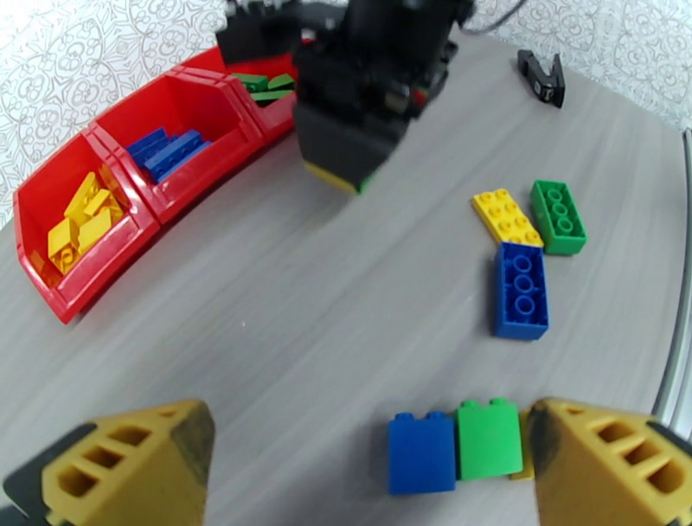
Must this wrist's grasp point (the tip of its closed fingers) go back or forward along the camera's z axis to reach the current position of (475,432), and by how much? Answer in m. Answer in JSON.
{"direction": "forward", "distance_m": 0.065}

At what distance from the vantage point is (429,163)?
0.323 m

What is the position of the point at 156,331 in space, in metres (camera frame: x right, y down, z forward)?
(-0.150, 0.057, 0.227)

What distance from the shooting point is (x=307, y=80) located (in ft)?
0.561

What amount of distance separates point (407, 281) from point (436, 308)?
0.091ft

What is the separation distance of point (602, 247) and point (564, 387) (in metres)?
0.135

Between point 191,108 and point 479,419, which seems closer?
point 479,419

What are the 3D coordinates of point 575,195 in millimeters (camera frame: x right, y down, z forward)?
(202, -54, 295)

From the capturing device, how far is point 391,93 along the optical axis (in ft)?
0.493

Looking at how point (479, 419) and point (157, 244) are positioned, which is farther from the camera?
point (157, 244)

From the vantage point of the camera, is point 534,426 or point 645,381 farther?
point 645,381

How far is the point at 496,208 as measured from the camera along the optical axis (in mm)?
270

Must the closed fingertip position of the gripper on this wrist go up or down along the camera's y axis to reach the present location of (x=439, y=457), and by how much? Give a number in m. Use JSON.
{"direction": "down", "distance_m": 0.049}

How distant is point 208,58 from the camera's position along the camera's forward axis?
367 millimetres

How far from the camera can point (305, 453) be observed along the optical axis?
0.179 metres

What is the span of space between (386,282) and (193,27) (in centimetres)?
53.3

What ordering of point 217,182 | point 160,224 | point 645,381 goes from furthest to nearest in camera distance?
point 217,182 > point 160,224 > point 645,381

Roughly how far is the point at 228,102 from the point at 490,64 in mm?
397

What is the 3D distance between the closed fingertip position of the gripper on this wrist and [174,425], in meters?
0.052

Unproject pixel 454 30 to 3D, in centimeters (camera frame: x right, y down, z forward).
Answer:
(17.8, -42.8, 58.0)

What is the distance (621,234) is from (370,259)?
0.766 ft

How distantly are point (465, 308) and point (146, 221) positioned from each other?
0.247 meters

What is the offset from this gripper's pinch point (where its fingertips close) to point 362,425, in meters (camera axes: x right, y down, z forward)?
(-0.002, 0.050, 0.099)

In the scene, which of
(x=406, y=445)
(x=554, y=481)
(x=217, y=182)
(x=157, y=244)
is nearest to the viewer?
(x=554, y=481)

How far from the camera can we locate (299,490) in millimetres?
165

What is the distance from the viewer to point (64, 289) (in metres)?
0.202

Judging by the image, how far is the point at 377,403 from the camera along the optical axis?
197 millimetres
